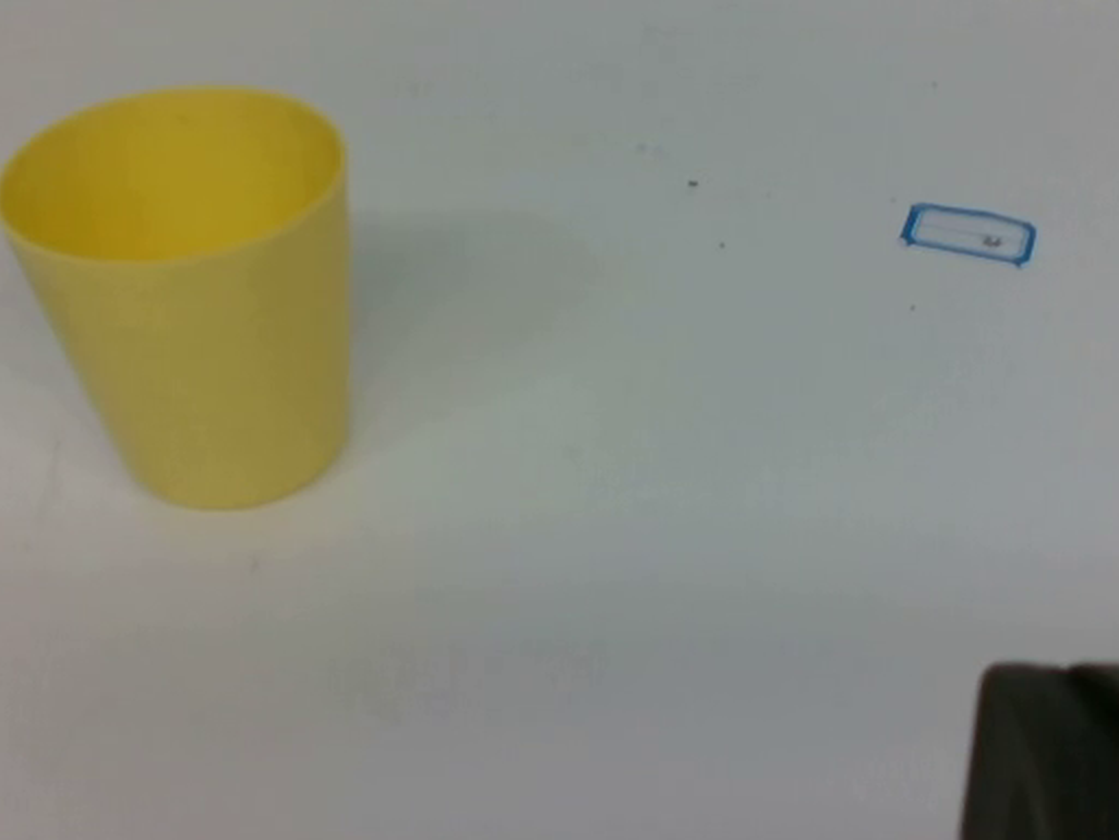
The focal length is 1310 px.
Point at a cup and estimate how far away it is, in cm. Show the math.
Position in the image: (173, 219)
Opposite edges: (173, 90), (173, 500)
Span in the image = 500 − 90 = 410 px
True span ≈ 10.2 cm
Depth = focal length × true span / span in the image = 1310 × 10.2 / 410 = 32.6 cm
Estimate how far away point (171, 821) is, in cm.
25.6
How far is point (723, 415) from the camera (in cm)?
33.2
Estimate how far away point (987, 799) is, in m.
0.112
